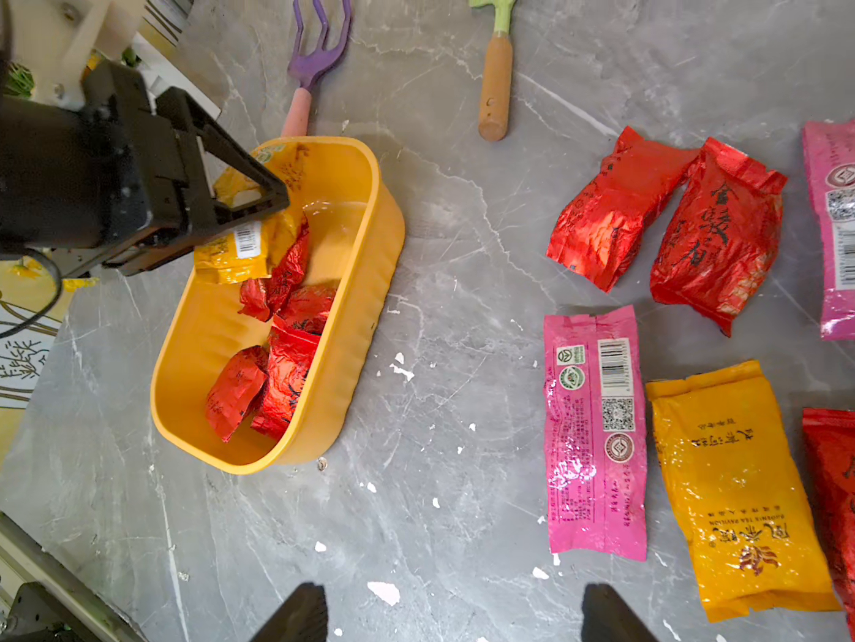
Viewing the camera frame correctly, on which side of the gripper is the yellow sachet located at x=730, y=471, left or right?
right

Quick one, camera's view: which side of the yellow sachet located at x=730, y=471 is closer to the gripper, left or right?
left

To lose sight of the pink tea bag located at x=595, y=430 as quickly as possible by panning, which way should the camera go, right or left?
left

